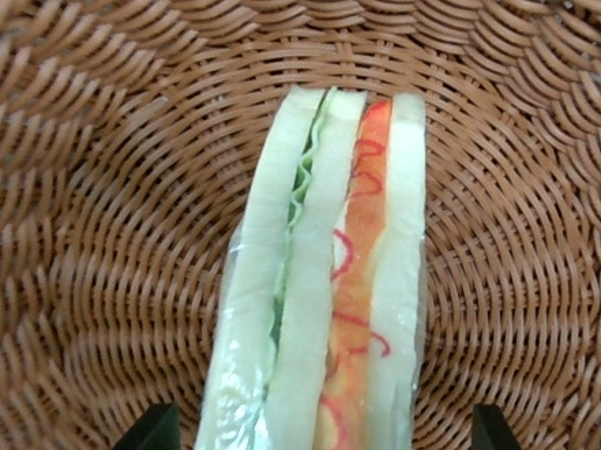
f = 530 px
In the wrist view, the vertical jog that puts the tool tip in line with the sandwich at (325,364) is 3.0 cm up.
From the fingertips, the distance to the basket at (585,212) comes to 12.5 cm.
